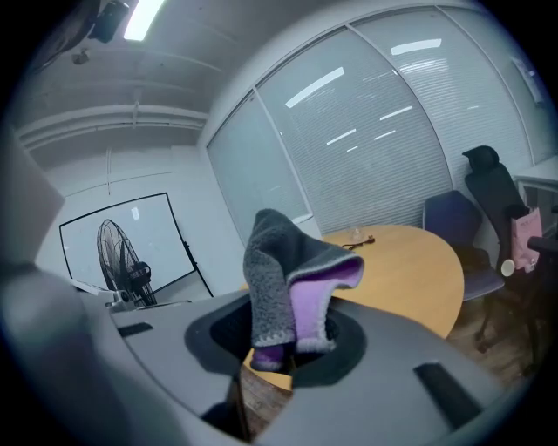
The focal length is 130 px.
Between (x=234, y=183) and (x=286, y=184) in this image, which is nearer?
(x=286, y=184)

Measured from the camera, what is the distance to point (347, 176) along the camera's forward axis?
87.6 centimetres

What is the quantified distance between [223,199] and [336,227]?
1.51 metres

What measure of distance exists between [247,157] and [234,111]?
0.64m

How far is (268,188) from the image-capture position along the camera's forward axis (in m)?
1.29

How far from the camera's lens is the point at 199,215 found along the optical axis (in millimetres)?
1603

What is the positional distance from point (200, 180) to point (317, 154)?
1.66 m

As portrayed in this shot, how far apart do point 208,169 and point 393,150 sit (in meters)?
2.17

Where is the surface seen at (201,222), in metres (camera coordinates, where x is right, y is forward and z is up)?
(-1.046, 1.602, -0.003)

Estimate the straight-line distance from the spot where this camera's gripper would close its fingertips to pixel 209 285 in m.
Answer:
1.79

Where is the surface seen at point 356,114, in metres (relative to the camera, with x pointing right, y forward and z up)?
(0.534, 0.698, 0.763)

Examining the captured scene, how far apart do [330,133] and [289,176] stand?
0.48 m

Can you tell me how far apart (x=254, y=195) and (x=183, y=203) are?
1.00m

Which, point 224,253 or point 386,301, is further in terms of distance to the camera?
point 224,253

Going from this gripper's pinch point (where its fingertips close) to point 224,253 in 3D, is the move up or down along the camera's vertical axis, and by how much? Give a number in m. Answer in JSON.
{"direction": "down", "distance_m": 0.375}

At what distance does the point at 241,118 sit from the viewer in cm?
123.3

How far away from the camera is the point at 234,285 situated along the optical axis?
1.66m

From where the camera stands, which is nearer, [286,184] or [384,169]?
[384,169]

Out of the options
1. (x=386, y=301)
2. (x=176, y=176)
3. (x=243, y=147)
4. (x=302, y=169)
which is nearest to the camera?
(x=386, y=301)

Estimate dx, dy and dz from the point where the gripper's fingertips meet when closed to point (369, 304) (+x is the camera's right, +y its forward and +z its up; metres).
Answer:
(0.249, 0.178, -0.172)

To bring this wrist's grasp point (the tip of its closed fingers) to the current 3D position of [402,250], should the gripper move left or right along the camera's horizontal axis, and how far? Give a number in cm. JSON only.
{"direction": "right", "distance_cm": 50.8}

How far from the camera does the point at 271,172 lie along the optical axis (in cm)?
122.2

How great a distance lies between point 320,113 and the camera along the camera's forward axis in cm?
82.5

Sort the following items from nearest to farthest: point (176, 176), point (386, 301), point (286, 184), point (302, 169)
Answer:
point (386, 301) → point (302, 169) → point (286, 184) → point (176, 176)

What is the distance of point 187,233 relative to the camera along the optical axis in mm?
1465

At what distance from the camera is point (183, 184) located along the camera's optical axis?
1557mm

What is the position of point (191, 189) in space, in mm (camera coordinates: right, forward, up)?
(-1247, 1612, 461)
